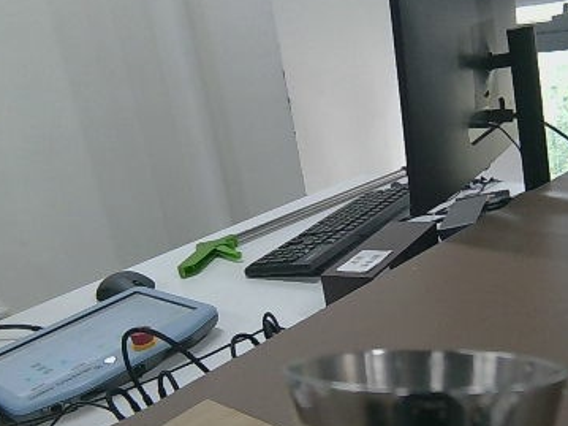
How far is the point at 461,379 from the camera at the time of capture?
0.173m

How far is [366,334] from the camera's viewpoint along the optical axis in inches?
29.64

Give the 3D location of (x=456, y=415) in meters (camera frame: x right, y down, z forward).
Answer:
(0.029, 0.035, 0.122)

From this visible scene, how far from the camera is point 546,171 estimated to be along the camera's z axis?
1142mm

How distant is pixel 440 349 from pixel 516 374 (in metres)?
0.540

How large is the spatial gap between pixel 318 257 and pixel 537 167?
1.285ft

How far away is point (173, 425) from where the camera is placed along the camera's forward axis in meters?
0.623

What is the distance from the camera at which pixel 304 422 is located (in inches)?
5.20

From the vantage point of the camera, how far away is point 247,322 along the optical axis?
1.099 metres

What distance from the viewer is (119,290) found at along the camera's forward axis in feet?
4.281

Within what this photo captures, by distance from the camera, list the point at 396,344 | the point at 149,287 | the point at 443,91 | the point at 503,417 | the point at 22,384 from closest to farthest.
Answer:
1. the point at 503,417
2. the point at 396,344
3. the point at 443,91
4. the point at 22,384
5. the point at 149,287

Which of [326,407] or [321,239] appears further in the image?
[321,239]

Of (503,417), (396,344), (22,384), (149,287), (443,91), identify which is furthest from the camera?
(149,287)

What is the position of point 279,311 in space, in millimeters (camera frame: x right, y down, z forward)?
(-7, 149, 1116)

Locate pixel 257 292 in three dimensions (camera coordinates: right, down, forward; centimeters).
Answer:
(-4.4, 13.0, 121.3)

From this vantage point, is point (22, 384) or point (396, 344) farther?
point (22, 384)

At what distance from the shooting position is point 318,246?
4.326 ft

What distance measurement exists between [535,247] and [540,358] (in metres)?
0.303

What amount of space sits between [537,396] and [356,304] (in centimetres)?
70.7

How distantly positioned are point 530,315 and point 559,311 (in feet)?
0.096

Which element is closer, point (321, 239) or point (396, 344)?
point (396, 344)

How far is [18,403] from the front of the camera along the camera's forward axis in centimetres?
92.8

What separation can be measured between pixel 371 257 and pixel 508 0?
1.474 feet
